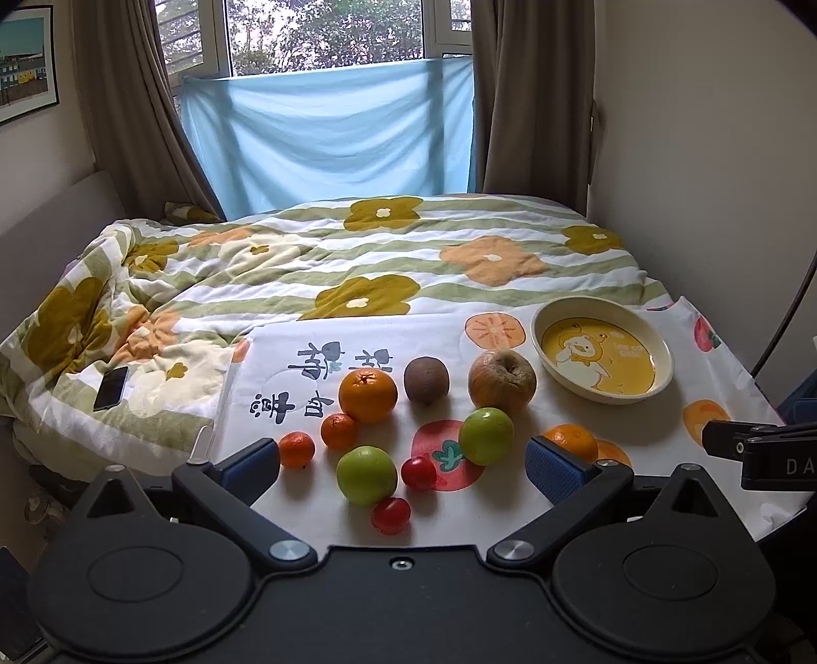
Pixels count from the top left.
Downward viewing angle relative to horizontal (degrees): 39 deg
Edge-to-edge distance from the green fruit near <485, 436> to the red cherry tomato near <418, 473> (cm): 3 cm
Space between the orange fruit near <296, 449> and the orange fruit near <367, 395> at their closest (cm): 4 cm
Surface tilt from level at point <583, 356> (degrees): 1 deg
